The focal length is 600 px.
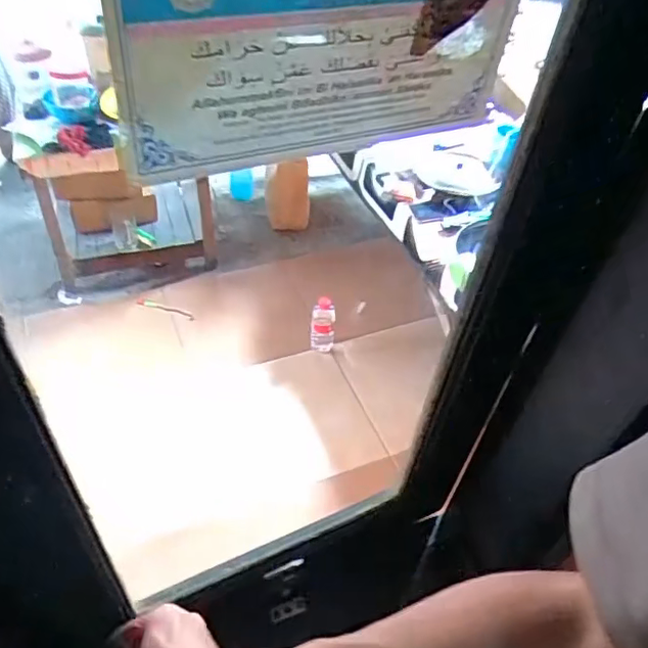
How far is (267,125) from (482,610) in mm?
279

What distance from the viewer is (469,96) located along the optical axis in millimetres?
265

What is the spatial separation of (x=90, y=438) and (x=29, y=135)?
33.44 inches

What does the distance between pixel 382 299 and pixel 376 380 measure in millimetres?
260

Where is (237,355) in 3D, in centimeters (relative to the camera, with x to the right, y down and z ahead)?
(-26.6, 9.6, 183.4)

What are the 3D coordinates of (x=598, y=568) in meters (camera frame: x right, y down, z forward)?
(0.133, 0.119, 0.289)

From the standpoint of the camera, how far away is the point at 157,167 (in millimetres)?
219

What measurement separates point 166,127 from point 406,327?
1.65 m

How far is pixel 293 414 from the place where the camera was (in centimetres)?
165.0

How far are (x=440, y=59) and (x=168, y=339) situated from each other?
1588 millimetres

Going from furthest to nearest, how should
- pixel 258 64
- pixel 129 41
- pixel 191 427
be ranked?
pixel 191 427 → pixel 258 64 → pixel 129 41

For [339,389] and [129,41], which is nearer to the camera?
[129,41]

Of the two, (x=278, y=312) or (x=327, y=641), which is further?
(x=278, y=312)

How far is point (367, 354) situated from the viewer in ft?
5.85

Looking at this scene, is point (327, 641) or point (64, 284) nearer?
point (327, 641)

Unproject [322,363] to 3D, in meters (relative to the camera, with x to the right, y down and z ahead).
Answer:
(-0.004, 0.115, 1.741)

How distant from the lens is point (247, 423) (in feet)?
5.41

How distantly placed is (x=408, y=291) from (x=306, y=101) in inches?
64.89

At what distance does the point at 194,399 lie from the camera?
1628mm

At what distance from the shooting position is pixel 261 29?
0.20m

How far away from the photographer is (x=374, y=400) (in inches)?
67.69

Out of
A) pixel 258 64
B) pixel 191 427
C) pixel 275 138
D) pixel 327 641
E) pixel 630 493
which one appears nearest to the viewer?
pixel 258 64

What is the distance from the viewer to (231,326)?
183.9 centimetres
